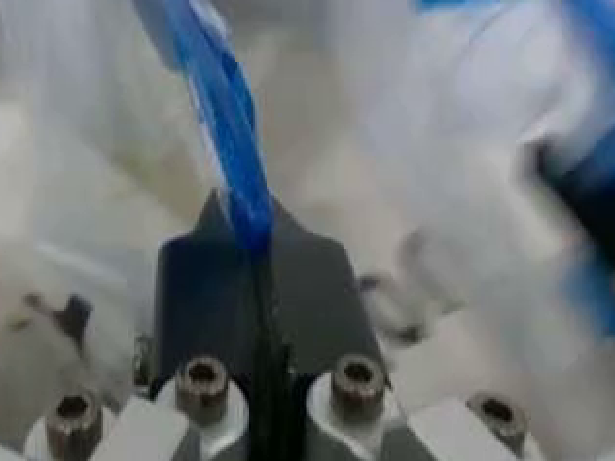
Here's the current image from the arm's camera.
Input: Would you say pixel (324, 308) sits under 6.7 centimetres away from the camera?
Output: No
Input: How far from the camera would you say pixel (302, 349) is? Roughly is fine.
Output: About 10 centimetres
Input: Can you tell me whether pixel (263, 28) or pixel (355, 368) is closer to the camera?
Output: Pixel (355, 368)
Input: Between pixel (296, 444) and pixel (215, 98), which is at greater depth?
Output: Pixel (215, 98)
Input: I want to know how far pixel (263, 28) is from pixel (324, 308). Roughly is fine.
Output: About 21 centimetres
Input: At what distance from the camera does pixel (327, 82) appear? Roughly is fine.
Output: About 33 centimetres
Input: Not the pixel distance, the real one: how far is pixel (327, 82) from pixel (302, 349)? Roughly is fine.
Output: About 24 centimetres
